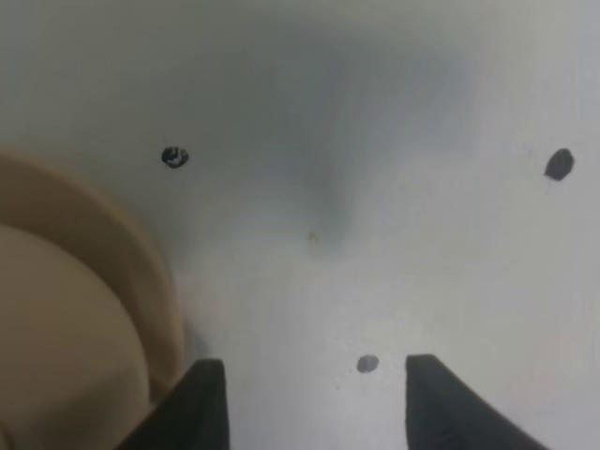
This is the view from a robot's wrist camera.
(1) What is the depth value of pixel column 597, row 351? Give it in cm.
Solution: 17.9
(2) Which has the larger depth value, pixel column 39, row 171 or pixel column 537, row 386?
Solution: pixel column 537, row 386
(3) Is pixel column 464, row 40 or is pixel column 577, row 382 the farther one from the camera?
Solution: pixel column 577, row 382
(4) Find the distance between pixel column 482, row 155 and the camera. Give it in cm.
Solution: 16.3
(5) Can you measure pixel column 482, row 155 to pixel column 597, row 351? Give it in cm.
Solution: 7.3
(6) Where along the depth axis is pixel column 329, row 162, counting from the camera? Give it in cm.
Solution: 16.2
